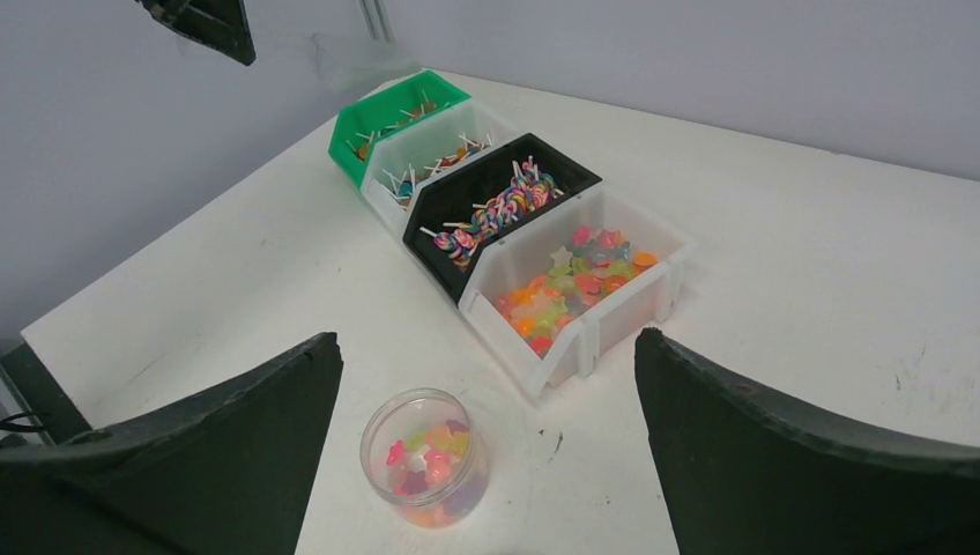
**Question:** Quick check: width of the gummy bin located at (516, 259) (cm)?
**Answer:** 12.9 centimetres

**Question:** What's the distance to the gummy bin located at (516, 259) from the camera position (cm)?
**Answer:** 46.2 centimetres

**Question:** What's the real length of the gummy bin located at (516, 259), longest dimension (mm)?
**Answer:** 189 millimetres

